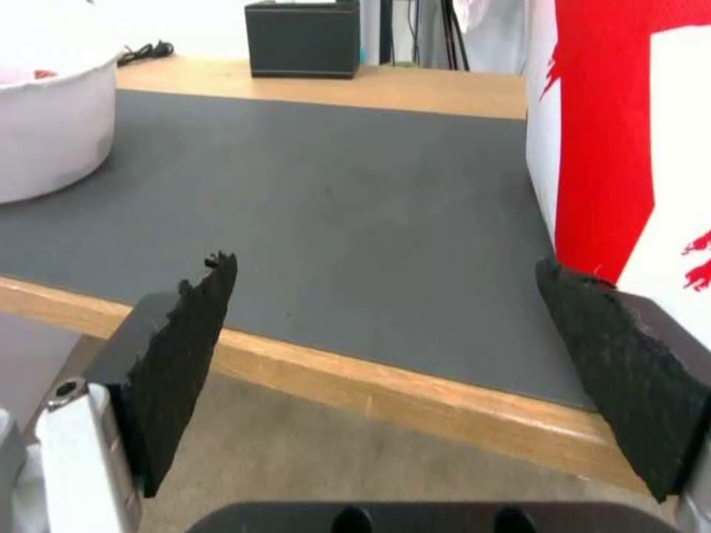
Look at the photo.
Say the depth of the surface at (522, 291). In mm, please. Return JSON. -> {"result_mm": 255}
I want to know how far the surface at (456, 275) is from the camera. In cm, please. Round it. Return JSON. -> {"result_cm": 27}
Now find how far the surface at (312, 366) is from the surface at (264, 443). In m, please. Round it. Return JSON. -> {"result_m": 0.92}
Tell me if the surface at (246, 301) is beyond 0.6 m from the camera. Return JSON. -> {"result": false}
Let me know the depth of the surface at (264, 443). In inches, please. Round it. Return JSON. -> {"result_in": 41}
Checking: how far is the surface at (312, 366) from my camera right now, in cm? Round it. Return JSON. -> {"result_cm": 22}
